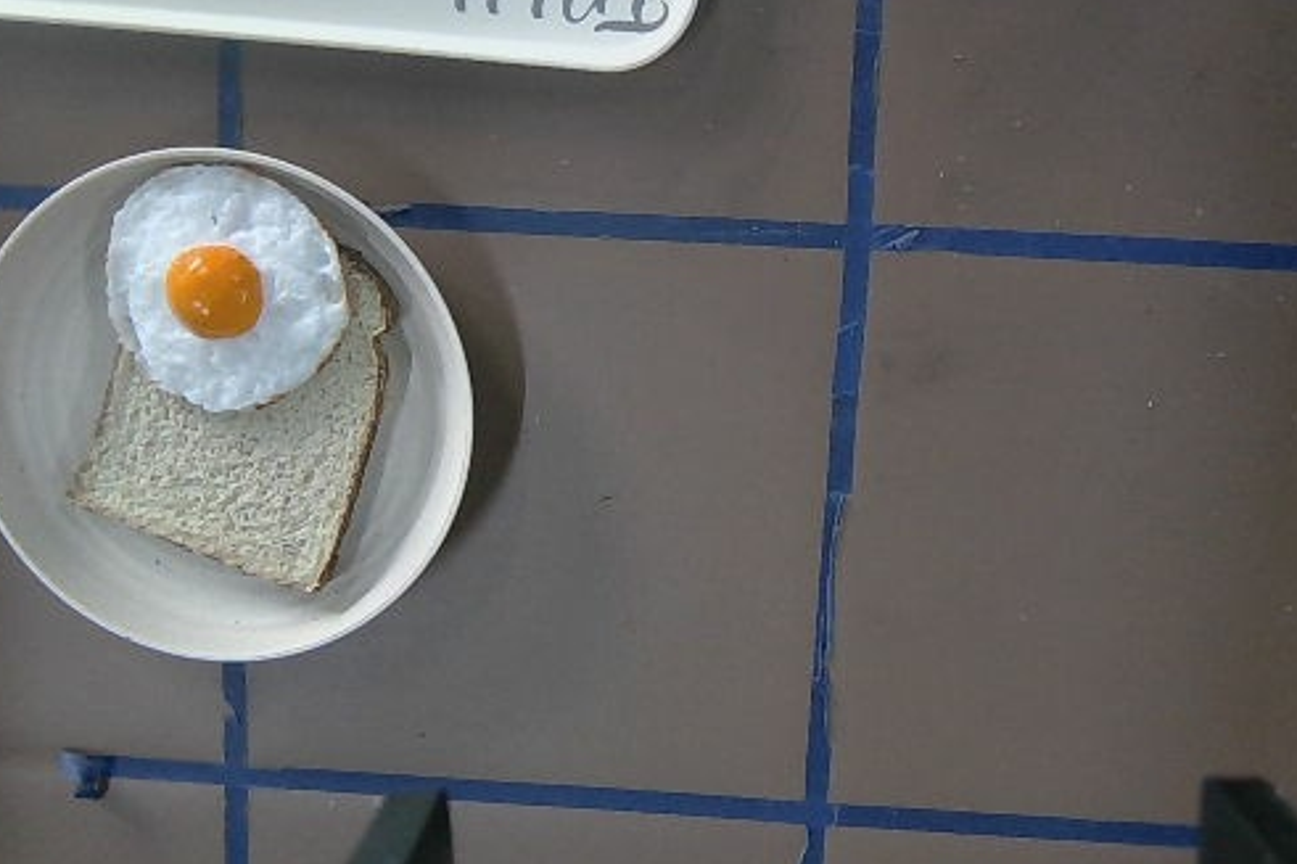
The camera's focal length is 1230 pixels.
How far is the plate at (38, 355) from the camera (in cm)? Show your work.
Real size ~ 19.7 cm
Edge pixels: (215, 149), (215, 659)
Apparent size = 659 - 149 = 510 px
Depth = focal length * real size / apparent size = 1230 * 19.7 / 510 = 47.5 cm
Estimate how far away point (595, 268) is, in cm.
47.9
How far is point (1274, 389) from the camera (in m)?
0.476
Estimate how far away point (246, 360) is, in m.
0.461
